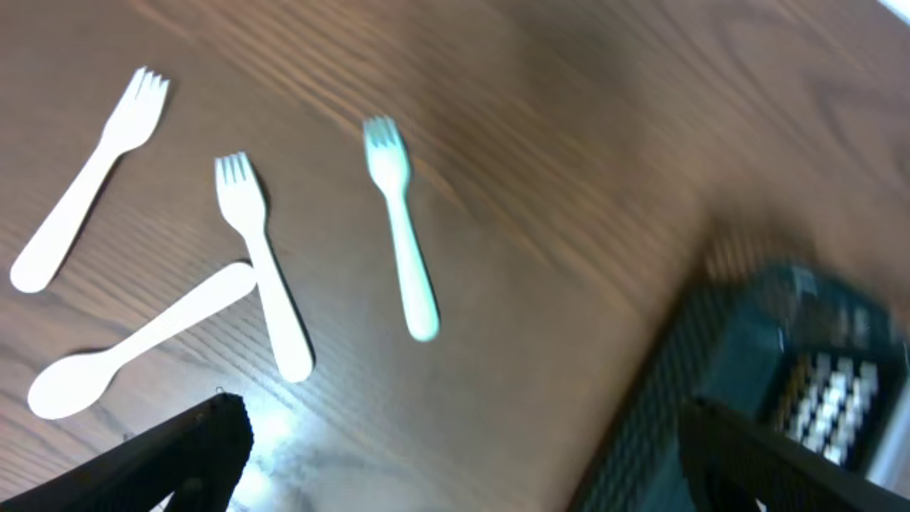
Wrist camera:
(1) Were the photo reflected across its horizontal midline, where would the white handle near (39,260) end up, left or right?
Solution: left
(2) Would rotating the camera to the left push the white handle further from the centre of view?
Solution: no
